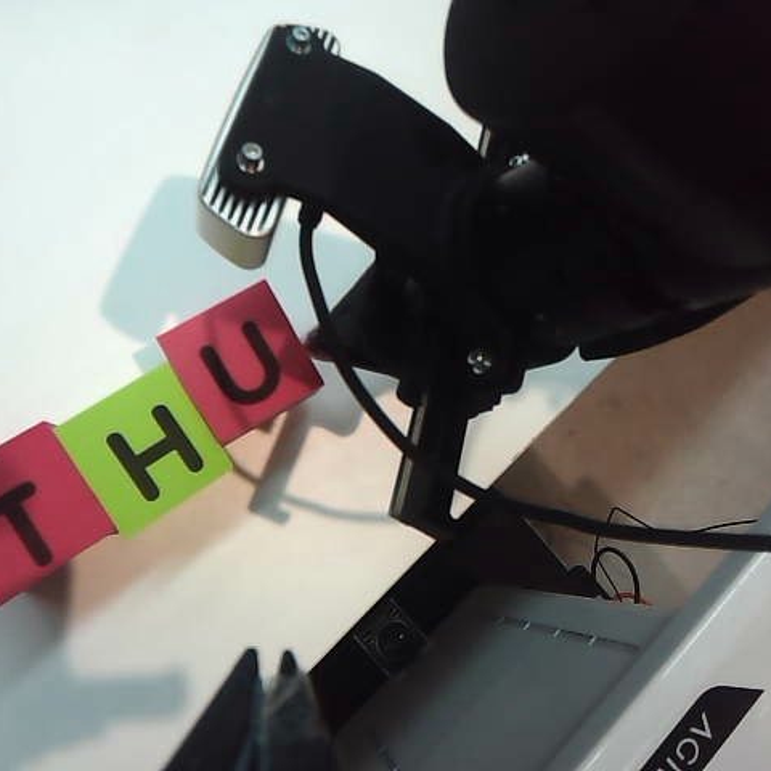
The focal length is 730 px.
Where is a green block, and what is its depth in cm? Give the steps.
Pixel: (140, 445)
Endpoints: (109, 395), (179, 503)
Size in the image = √((179 − 109)² + (503 − 395)²) = 129 px
Actual size ≈ 5.1 cm
Depth = focal length × actual size / size in the image = 730 × 5.1 / 129 = 28.9 cm
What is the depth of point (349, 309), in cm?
23.4
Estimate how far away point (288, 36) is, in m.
0.190
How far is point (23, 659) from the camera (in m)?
0.315
